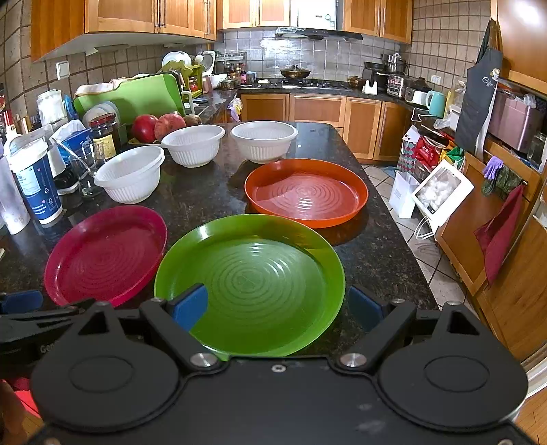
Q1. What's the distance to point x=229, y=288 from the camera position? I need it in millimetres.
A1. 250 millimetres.

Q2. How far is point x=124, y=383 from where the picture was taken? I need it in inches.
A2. 1.6 inches.

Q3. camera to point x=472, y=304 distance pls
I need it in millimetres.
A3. 1256 millimetres.

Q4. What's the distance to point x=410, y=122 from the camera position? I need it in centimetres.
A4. 233.5 centimetres.

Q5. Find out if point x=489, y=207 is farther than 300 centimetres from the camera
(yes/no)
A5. No.

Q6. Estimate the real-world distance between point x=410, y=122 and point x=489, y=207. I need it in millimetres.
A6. 1609 millimetres.

